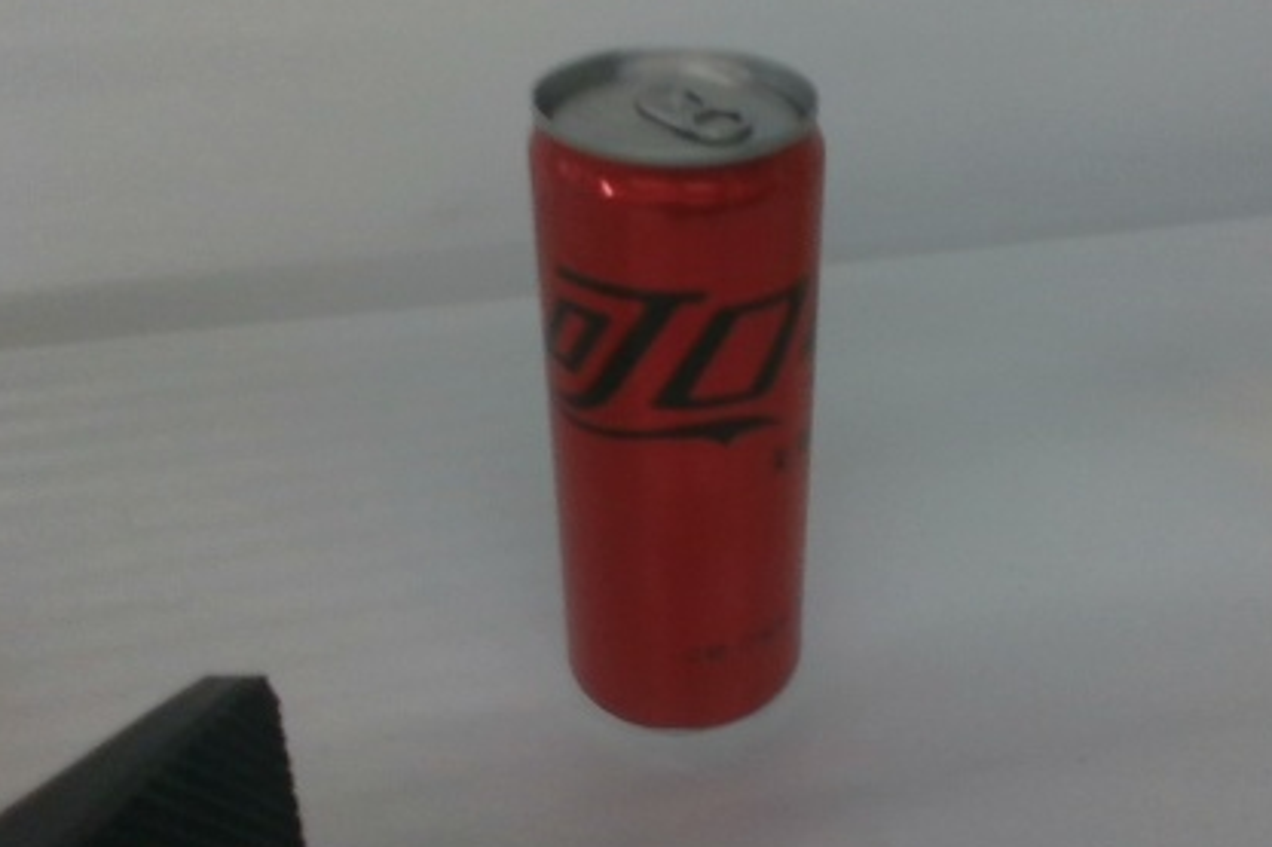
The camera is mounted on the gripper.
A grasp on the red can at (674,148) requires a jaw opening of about 2.0 in.
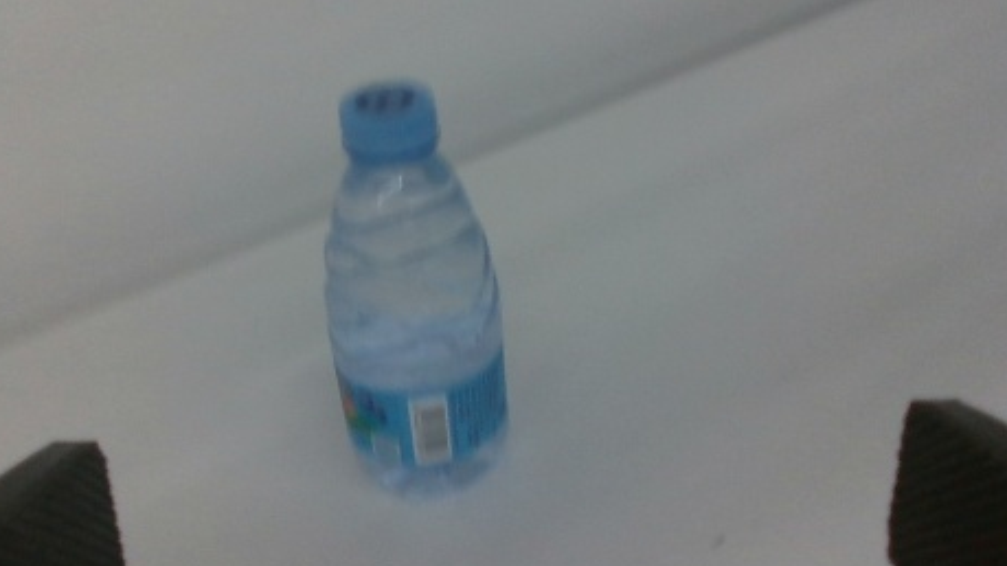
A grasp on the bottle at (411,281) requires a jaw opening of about 2.4 in.
